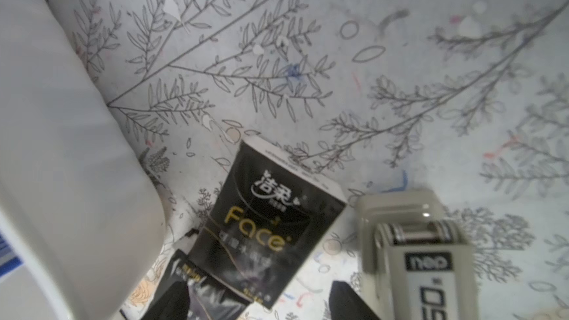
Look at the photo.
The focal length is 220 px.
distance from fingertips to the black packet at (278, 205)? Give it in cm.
3.9
